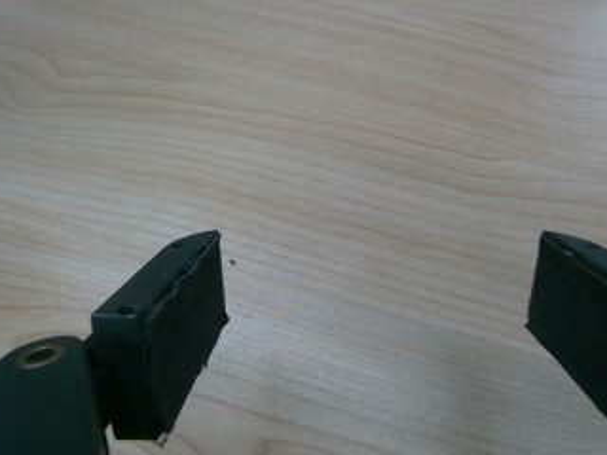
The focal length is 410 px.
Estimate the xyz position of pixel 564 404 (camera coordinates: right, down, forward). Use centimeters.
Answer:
(7.4, 5.0, 10.9)

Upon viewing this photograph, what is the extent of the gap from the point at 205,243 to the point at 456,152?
0.383 feet

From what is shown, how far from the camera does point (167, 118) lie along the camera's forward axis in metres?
0.193

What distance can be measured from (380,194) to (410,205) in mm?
12

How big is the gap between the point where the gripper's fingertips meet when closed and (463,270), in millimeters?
44

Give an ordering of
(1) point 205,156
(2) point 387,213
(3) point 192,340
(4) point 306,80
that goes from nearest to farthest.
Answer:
1. (3) point 192,340
2. (2) point 387,213
3. (1) point 205,156
4. (4) point 306,80

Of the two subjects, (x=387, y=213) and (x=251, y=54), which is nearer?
(x=387, y=213)

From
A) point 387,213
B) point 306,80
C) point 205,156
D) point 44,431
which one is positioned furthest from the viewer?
point 306,80

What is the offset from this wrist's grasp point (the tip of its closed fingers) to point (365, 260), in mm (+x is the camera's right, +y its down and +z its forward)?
(2, 5, 31)

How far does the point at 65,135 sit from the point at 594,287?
0.207 meters

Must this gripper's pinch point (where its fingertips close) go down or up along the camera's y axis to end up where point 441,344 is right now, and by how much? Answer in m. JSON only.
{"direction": "down", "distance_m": 0.029}

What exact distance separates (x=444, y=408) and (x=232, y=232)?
0.302 ft

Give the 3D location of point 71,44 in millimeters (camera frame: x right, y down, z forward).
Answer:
(-125, -99, 234)

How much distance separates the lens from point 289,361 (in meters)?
0.126

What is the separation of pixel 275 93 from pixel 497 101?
10.2cm

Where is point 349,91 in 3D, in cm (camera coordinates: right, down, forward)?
(2.2, -6.3, 19.1)

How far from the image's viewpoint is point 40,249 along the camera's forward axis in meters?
0.159

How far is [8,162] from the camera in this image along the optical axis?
18.7 centimetres

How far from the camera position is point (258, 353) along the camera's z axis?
0.128m

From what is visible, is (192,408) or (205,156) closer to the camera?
(192,408)

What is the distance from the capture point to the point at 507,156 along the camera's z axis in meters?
0.161

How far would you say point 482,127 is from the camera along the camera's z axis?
0.559 feet

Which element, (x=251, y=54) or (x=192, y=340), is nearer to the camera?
(x=192, y=340)

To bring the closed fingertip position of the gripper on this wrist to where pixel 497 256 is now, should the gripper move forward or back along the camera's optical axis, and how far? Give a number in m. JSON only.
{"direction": "forward", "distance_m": 0.026}

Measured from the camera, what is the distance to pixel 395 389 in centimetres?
11.8

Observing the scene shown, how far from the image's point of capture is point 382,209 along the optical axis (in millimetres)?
153

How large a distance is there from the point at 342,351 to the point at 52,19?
254 mm
